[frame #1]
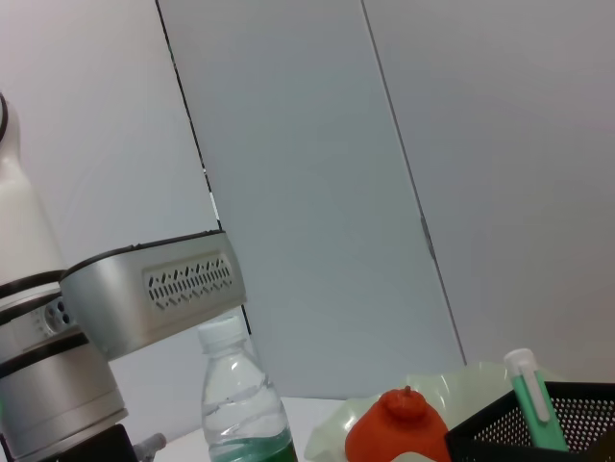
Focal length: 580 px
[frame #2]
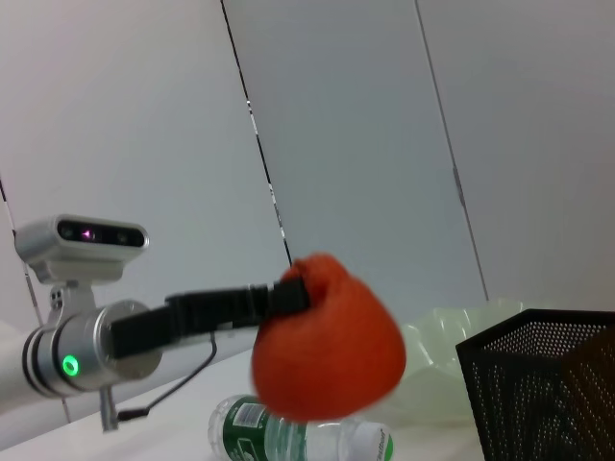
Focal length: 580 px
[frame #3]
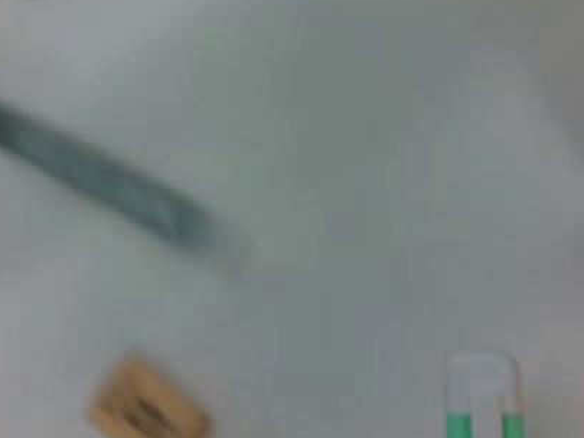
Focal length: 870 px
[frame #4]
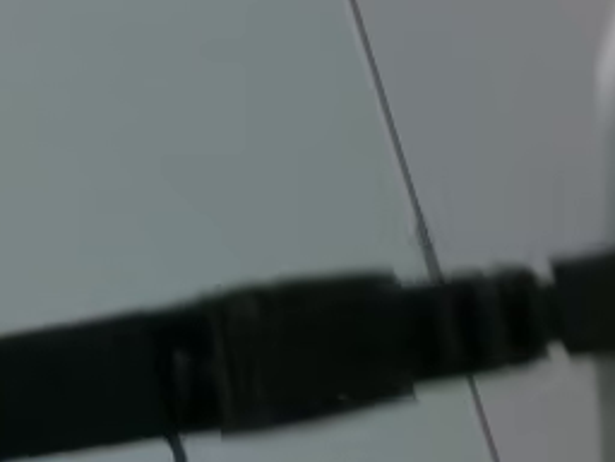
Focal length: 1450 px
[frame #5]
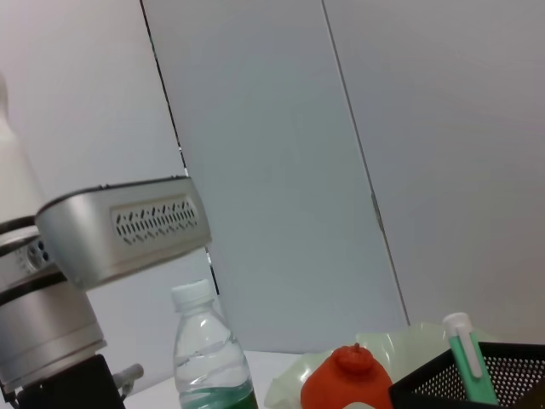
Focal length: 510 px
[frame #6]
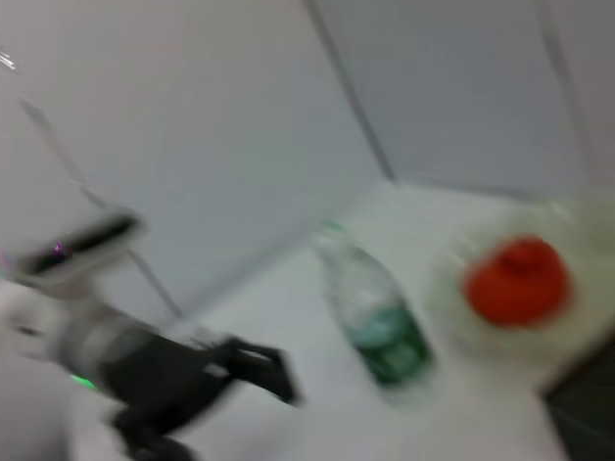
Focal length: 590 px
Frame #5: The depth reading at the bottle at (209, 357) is 16 inches.
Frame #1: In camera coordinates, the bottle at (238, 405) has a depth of 16 inches.
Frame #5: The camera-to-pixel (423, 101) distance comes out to 22 inches.
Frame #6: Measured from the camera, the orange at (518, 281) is 20 inches away.
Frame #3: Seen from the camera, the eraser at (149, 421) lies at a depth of 10 inches.
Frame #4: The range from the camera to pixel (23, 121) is 33 inches.
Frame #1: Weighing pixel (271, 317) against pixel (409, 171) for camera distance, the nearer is pixel (409, 171).
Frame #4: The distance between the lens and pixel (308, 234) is 28 inches.
